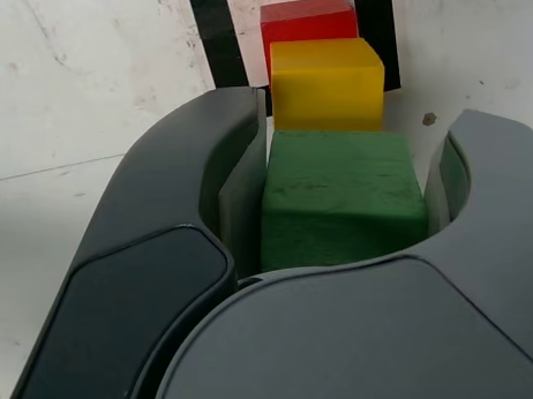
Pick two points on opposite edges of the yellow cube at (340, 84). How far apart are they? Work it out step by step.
Actual size ~ 3.8 cm
Opposite edges: (272, 84), (383, 84)
Size in pixels = 383 - 272 = 111 px
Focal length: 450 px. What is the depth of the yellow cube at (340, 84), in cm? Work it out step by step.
Depth = focal length * actual size / size in pixels = 450 * 3.8 / 111 = 15.4 cm
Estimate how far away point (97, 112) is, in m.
0.256
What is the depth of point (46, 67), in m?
0.244
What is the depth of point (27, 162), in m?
0.272
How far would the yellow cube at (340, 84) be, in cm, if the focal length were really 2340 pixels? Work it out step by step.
Depth = focal length * actual size / size in pixels = 2340 * 3.8 / 111 = 80.1 cm
